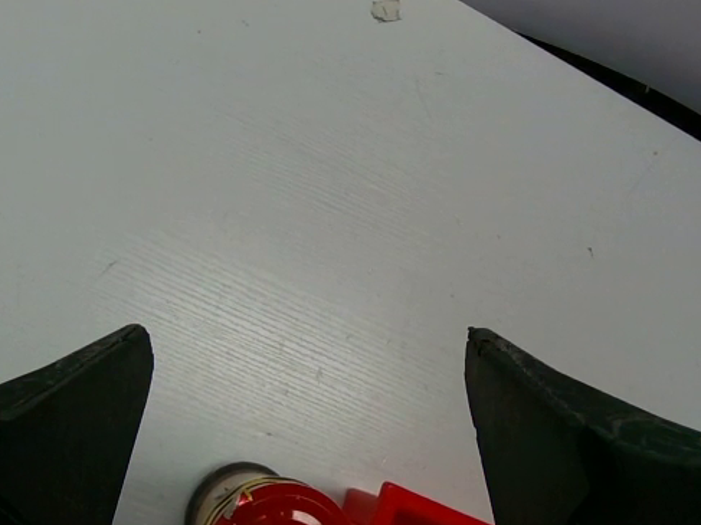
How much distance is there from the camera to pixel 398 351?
0.405 metres

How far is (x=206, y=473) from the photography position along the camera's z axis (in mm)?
343

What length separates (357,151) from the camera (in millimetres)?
436

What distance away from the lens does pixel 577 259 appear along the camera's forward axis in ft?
1.570

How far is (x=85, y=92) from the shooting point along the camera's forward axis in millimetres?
380

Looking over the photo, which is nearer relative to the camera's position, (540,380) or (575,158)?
(540,380)

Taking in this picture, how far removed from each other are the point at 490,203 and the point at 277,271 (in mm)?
187

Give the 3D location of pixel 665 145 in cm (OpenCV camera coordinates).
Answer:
(29.8, -11.0, 54.7)

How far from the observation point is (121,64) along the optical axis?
39.3 centimetres

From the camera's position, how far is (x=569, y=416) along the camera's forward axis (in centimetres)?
8.6

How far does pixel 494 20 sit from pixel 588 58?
0.342 ft

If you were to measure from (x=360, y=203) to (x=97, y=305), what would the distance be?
19.8 cm

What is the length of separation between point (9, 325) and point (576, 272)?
1.375 ft

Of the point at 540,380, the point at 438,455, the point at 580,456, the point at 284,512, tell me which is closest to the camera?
the point at 580,456

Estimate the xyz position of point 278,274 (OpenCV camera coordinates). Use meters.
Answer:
(-0.050, 0.008, 0.391)

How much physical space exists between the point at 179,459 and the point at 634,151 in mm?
470

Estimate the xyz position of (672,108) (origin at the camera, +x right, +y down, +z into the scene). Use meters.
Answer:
(0.331, -0.158, 0.595)

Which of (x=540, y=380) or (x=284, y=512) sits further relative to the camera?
(x=284, y=512)

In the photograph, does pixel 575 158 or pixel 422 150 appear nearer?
pixel 422 150

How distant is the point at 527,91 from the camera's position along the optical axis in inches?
20.02

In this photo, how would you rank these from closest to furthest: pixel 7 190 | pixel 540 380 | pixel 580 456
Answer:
pixel 580 456 < pixel 540 380 < pixel 7 190

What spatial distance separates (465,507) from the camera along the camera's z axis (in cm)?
39.2
